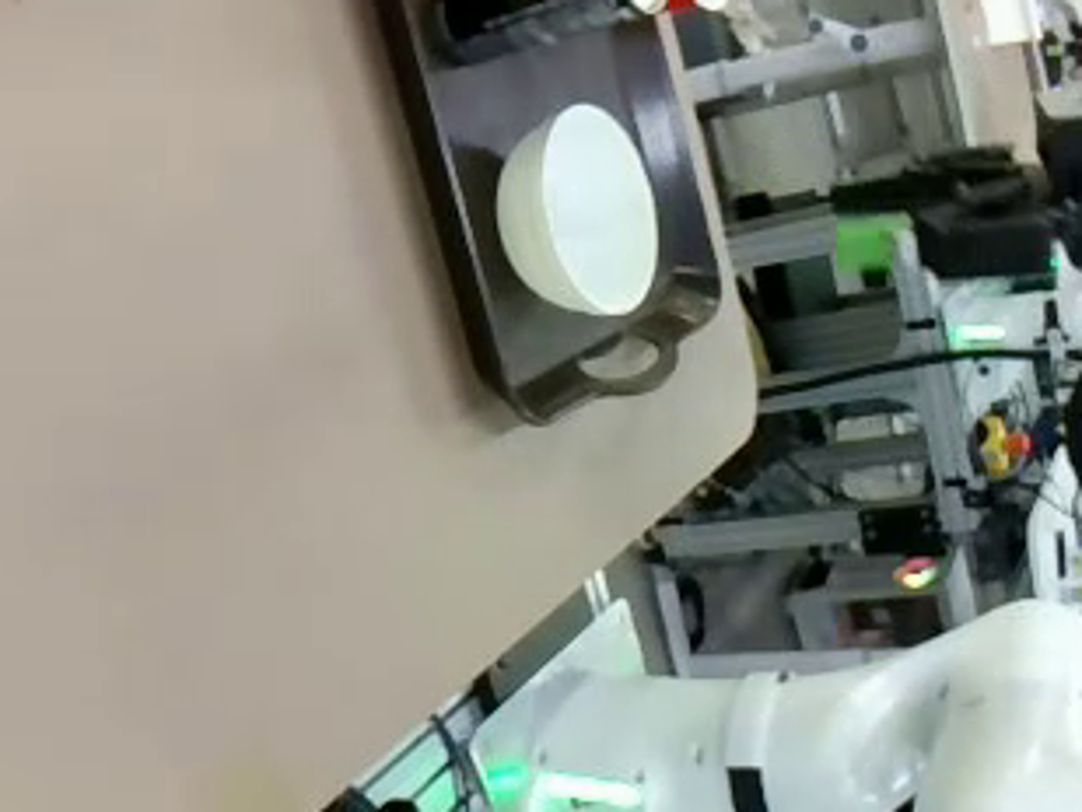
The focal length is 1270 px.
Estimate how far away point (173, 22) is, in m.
0.535
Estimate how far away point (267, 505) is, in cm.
58.7
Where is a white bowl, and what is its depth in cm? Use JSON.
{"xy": [586, 169], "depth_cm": 74.6}
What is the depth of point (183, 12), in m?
0.541
